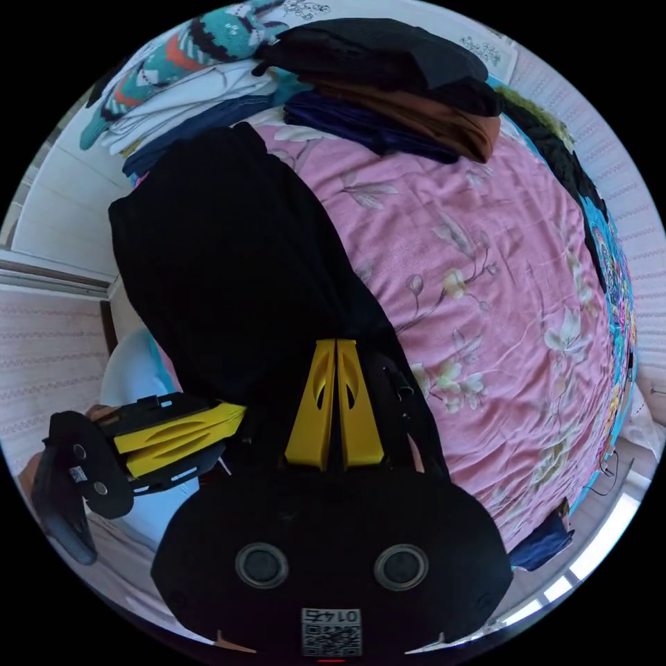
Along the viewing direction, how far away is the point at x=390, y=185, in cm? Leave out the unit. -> 17.7
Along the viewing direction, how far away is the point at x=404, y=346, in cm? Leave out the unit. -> 17.2
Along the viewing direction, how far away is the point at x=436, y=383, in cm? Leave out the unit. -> 17.3
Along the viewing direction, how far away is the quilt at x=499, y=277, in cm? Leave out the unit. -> 17.1
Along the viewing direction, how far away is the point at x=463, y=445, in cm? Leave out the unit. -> 17.4
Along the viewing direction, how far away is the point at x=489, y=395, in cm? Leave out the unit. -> 17.4
